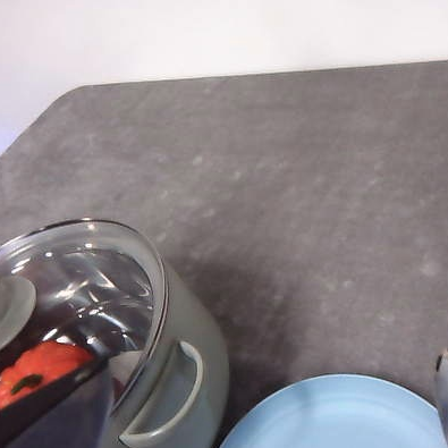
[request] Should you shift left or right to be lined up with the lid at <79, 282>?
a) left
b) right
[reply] a) left
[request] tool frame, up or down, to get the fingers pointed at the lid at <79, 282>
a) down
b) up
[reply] a) down
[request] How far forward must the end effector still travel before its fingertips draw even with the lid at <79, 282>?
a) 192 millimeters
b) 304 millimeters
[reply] b) 304 millimeters
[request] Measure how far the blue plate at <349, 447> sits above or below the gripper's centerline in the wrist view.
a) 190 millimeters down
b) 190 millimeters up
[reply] a) 190 millimeters down
